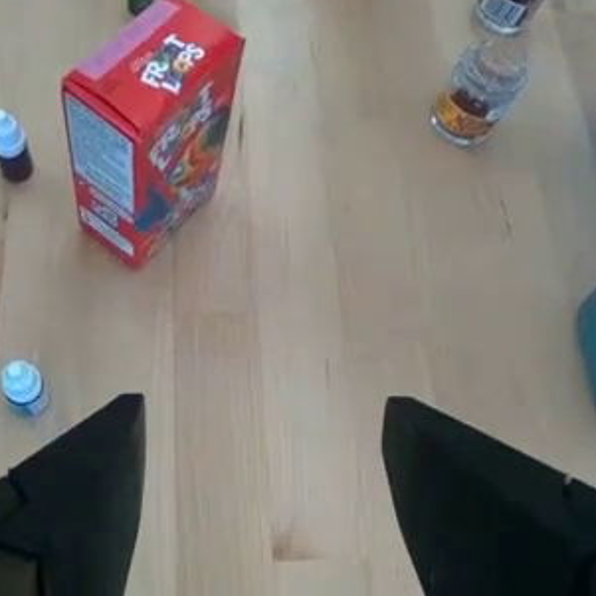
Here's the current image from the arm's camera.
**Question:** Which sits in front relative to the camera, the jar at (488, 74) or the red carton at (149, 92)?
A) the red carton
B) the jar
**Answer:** A)

